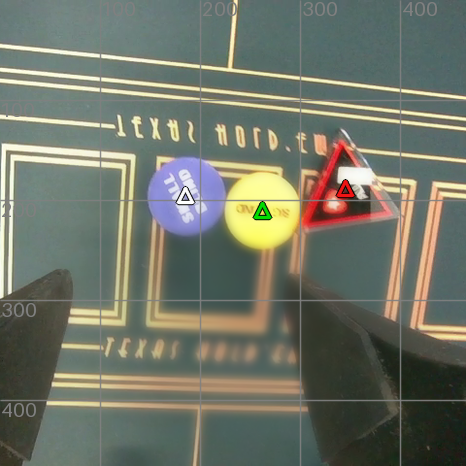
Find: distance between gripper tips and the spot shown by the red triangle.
144 mm.
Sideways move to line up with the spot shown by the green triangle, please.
Right: 51 mm.
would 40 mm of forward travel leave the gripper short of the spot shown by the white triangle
Yes.
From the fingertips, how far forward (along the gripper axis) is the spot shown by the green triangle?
83 mm.
